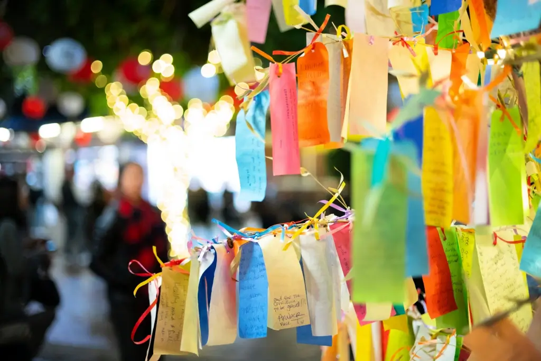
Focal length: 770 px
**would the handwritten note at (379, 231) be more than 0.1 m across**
Nope.

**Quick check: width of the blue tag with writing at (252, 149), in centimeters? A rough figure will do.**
4 cm.

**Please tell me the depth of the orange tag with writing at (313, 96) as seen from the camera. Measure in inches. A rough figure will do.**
40 in.

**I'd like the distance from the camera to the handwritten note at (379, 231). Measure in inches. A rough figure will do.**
31 in.

